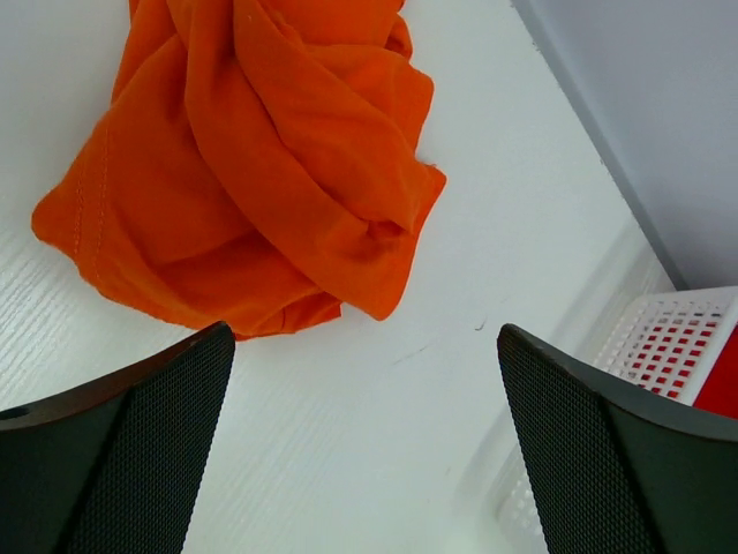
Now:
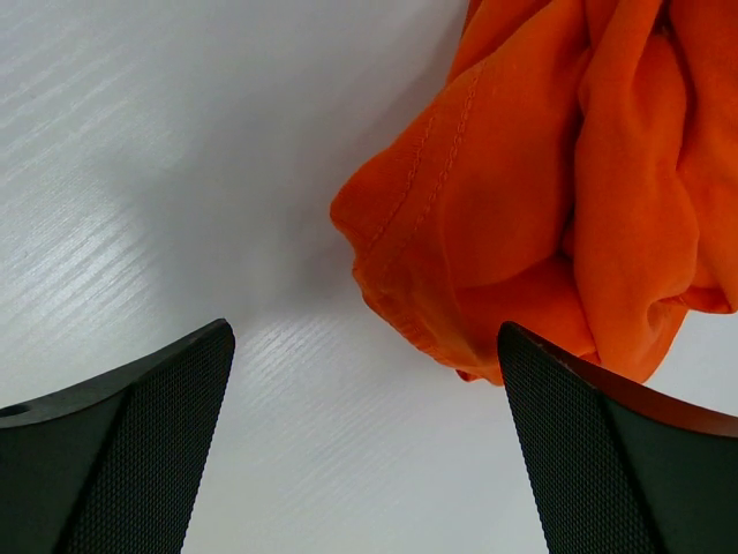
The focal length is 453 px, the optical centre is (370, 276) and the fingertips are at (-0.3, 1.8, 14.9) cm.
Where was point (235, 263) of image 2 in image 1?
out of view
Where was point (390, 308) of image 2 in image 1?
[120, 295]
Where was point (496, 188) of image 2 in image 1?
[153, 186]
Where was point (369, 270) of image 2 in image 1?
[84, 268]
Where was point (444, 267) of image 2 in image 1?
[133, 251]
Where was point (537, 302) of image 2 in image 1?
[245, 262]
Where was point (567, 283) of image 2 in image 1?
[262, 242]
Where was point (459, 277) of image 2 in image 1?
[158, 256]
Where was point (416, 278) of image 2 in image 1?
[121, 266]
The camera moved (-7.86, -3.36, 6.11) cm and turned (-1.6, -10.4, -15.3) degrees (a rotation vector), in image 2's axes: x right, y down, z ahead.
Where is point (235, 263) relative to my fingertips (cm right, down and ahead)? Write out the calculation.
Same point in image 1: out of view, so can't triangulate
Estimated depth ≈ 16.6 cm
Right of the camera = (x − centre x) × depth / focal length = (235 − 370) × 16.6 / 453 = -4.9 cm
Down from the camera = (y − centre y) × depth / focal length = (263 − 276) × 16.6 / 453 = -0.5 cm
Offset = (right, down, depth) − fingertips = (-4.9, -0.5, 16.6) − (-0.3, 1.8, 14.9) = (-4.6, -2.3, 1.7) cm
If I closed now, would that point be between the fingertips? no
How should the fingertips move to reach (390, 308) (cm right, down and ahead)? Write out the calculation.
Same point in image 1: (120, 295)
Lens distortion: small
Without the rotation = (120, 295) rotated by (1.6, 10.4, 15.3) degrees = (223, 230)
Disparity in x = 223 − 390 = -167 px
Pixels from centre = 223 − 370 = -147 px
Depth = (focal length × move right − pixels from centre × move ahead) / disparity = (453 × (-7.86) − (-147) × 6.11) / (-167) = (-3560.58 − (-898.17)) / (-167) = -2662.41 / (-167) = 15.9 cm
Right of the camera = (x − centre x) × depth / focal length = (390 − 370) × 15.9 / 453 = 0.7 cm
Down from the camera = (y − centre y) × depth / focal length = (308 − 276) × 15.9 / 453 = 1.1 cm
Offset = (right, down, depth) − fingertips = (0.7, 1.1, 15.9) − (-0.3, 1.8, 14.9) = (1.0, -0.7, 1.0) cm
If I closed now, would that point be between the fingertips? maybe
